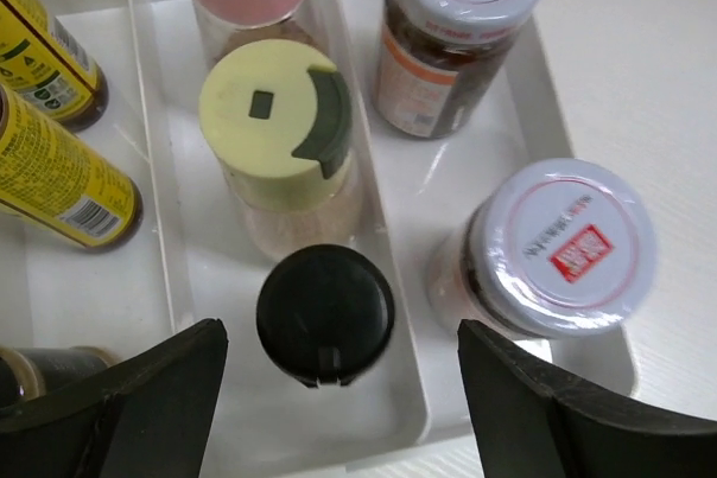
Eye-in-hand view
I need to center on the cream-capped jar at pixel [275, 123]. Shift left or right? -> Left.
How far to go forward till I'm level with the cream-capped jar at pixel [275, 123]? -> Roughly 0.042 meters.
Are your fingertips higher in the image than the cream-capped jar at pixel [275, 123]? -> No.
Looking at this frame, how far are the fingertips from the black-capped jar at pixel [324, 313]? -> Roughly 0.021 meters.
